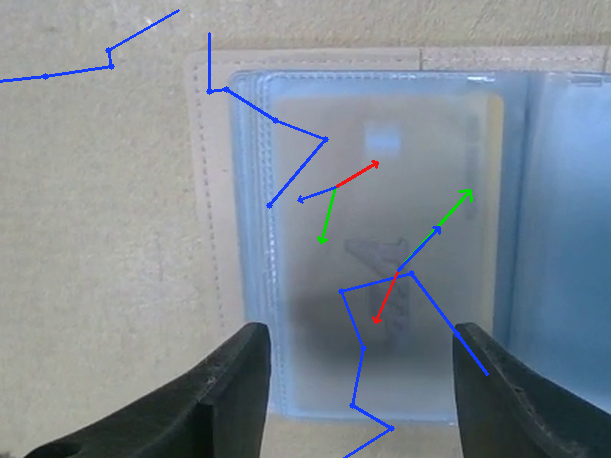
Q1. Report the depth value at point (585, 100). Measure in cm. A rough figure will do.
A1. Point (585, 100) is at a depth of 14 centimeters.

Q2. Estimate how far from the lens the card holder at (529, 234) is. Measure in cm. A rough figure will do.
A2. From the viewpoint of this photo, the card holder at (529, 234) is 15 centimeters away.

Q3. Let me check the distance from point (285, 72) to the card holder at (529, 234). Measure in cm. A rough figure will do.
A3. Measured point to point, point (285, 72) and the card holder at (529, 234) are 7 centimeters apart.

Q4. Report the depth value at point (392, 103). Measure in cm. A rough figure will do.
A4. Judging by eye, point (392, 103) is 15 centimeters from the camera.

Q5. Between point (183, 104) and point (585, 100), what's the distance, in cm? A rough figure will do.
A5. The straight-line distance between point (183, 104) and point (585, 100) is 10 centimeters.

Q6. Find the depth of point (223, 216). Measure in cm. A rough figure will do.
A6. Point (223, 216) lies at roughly 17 centimeters from the camera.

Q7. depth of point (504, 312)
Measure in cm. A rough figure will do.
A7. The depth of point (504, 312) is 16 centimeters.

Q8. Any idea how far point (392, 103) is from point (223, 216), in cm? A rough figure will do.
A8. The segment joining point (392, 103) and point (223, 216) has a length of 6 centimeters.

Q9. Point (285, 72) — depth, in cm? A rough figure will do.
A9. The range from the camera to point (285, 72) is 16 centimeters.

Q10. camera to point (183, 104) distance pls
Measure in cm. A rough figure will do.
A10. The camera sees point (183, 104) at a depth of 17 centimeters.

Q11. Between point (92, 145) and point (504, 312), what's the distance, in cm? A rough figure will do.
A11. As the crow flies, point (92, 145) to point (504, 312) is 12 centimeters.

